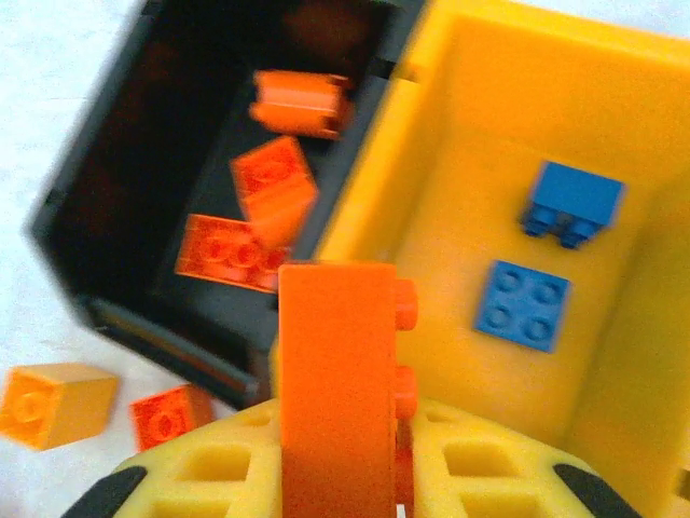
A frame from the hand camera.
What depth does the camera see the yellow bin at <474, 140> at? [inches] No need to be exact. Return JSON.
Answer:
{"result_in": 8}
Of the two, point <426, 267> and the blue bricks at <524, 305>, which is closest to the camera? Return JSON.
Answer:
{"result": "blue bricks at <524, 305>"}
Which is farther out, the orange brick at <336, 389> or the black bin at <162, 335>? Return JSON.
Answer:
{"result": "black bin"}
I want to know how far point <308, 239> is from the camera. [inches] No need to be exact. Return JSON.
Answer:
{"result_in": 6}
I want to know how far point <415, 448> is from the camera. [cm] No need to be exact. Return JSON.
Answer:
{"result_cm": 7}
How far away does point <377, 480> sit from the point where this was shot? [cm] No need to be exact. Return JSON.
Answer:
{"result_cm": 7}
